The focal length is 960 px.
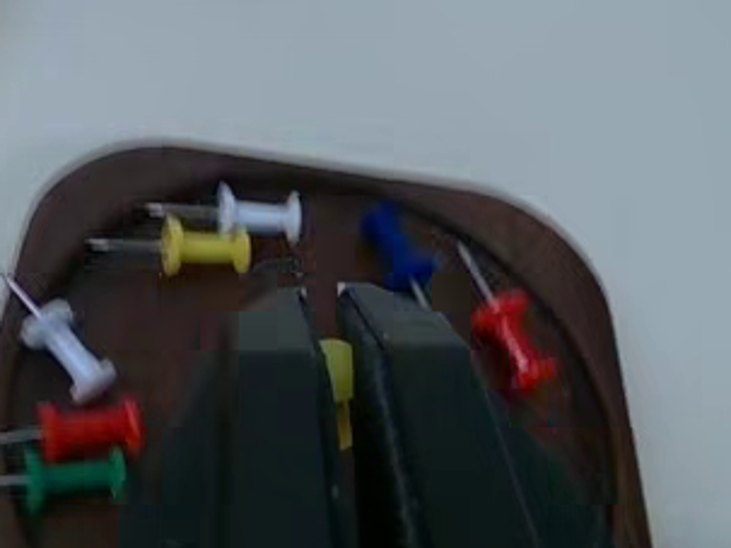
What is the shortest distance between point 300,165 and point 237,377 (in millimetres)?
103

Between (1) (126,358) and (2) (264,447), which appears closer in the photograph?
(2) (264,447)

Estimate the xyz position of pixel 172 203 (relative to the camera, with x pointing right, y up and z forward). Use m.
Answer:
(-0.033, 0.012, 0.161)

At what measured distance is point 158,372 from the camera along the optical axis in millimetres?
144

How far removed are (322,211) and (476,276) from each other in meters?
0.029

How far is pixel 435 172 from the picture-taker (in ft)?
0.624

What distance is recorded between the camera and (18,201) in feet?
0.517

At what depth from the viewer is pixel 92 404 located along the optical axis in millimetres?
138

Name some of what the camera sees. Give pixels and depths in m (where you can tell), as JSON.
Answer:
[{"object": "dark red-brown tray", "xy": [568, 380], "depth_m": 0.163}, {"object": "yellow pushpin", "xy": [336, 370]}]

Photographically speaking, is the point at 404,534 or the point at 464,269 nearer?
the point at 404,534

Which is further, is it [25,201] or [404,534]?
[25,201]

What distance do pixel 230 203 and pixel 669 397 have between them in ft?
0.269

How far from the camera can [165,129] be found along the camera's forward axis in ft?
0.579

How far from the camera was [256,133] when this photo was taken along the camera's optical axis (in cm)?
18.3

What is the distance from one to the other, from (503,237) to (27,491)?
93mm

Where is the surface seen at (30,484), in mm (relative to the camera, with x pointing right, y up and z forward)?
(-46, -29, 126)

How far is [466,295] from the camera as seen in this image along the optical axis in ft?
0.550

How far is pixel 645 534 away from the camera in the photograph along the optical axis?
14.8 cm
